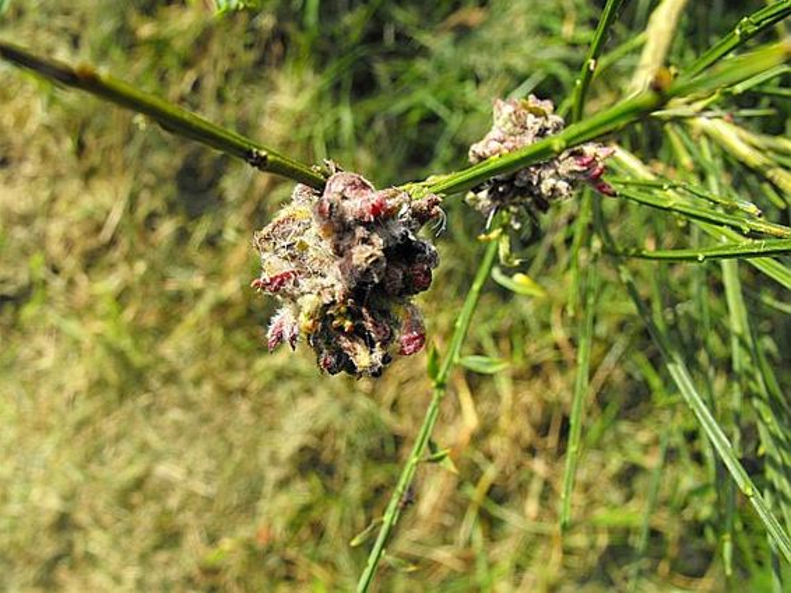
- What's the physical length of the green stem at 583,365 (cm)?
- I'd put the green stem at 583,365 at 4.5 cm.
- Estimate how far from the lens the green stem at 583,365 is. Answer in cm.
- 17.6 cm, roughly.
